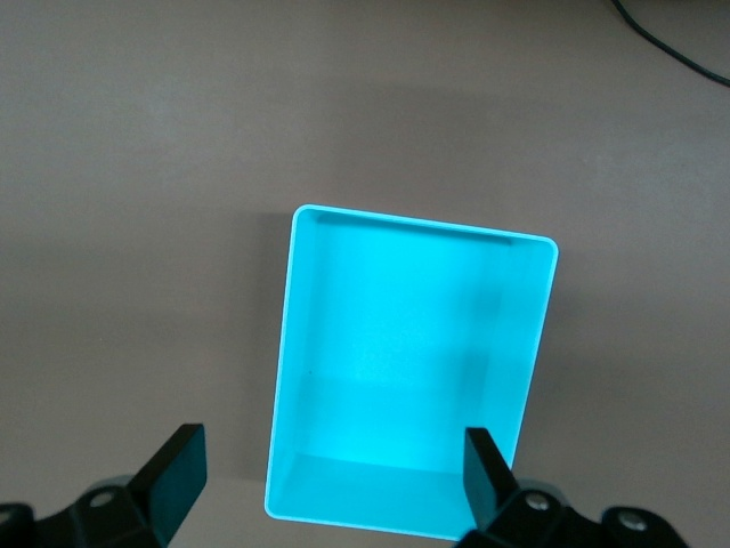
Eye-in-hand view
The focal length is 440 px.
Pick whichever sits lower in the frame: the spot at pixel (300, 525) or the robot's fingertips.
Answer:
The spot at pixel (300, 525).
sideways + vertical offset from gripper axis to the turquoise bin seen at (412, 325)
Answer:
Right by 64 millimetres, then down by 35 millimetres.
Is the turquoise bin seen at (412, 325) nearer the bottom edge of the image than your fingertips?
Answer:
No.
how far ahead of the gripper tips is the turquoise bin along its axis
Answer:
331 millimetres.
